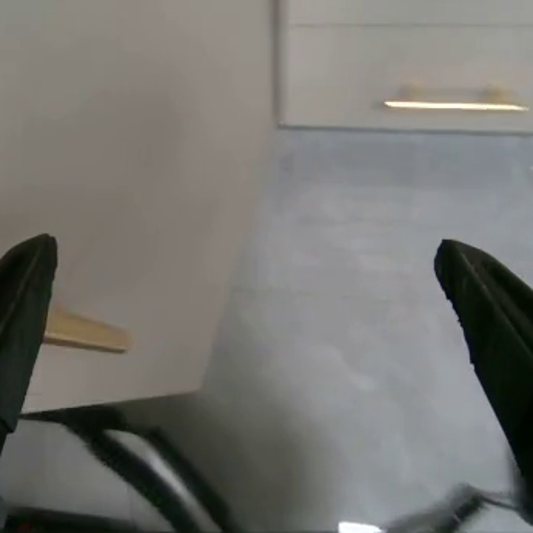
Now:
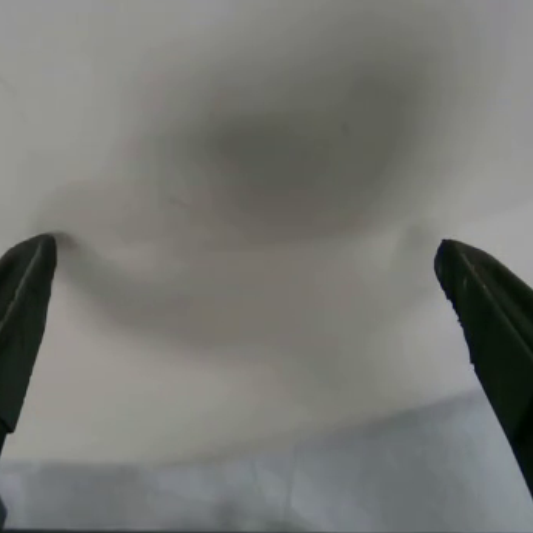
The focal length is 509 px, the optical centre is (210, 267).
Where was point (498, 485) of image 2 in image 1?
[250, 226]
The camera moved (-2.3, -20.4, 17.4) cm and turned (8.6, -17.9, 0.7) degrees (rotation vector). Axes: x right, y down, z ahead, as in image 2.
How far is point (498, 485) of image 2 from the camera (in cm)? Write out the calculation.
Match in image 1: (250, 226)
Lens distortion: small
With the camera's turn undone = (250, 226) rotated by (-8.6, 17.9, -0.7) degrees = (420, 301)
Shift in y = 301 - 485 = -184 px
Pixels from centre = 301 - 267 = 34 px
Depth = (focal length * move down - pixels from centre * move ahead) / shift = (509 * (-20.4) - 34 * 17.4) / (-184) = (-10383.6 - 591.6) / (-184) = -10975.2 / (-184) = 59.6 cm
